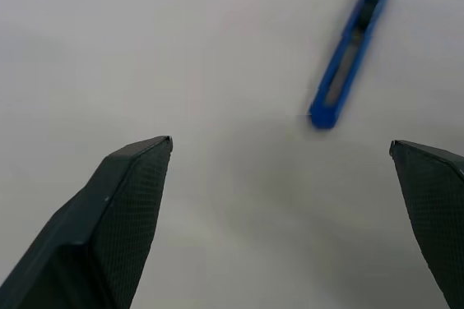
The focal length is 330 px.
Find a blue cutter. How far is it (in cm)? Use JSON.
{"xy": [338, 78], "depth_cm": 17.3}
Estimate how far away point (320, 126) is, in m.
0.158
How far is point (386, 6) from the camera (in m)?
0.195
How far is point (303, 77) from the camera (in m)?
0.175
